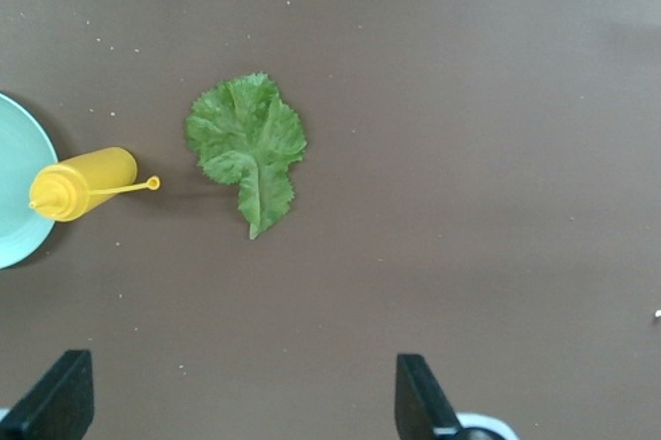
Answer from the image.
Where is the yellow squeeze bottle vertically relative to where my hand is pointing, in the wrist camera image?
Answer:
0.9 inches up
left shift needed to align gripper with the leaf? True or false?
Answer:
true
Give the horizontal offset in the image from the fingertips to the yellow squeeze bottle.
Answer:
6.1 inches left
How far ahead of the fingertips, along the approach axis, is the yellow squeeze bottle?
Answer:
around 9.7 inches
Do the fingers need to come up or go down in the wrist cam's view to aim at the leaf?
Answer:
up
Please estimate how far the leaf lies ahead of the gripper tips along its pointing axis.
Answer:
around 15.1 inches
